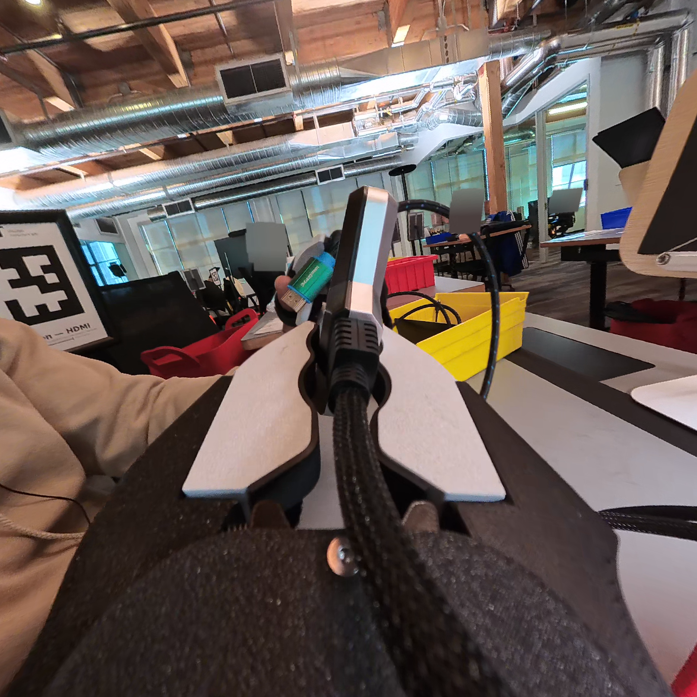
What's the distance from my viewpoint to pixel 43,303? 627 millimetres
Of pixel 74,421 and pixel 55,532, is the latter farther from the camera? No
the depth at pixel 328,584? 47 millimetres
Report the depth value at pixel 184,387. 416 millimetres
